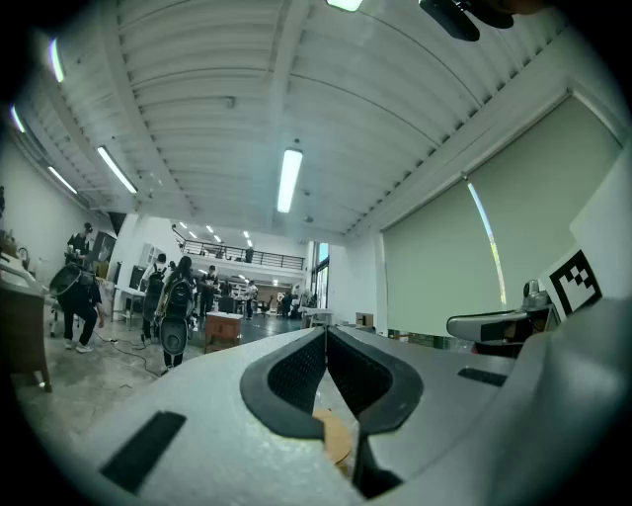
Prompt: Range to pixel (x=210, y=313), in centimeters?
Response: 218.8 centimeters

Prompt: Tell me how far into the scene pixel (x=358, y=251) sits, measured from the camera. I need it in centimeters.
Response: 317.0 centimeters

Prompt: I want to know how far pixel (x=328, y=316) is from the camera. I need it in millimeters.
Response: 3389 millimeters

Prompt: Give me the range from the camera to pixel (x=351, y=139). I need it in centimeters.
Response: 146.1 centimeters

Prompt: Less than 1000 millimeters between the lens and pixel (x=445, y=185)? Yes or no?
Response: no

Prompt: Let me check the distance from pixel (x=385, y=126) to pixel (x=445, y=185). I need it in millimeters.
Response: 1076 millimeters

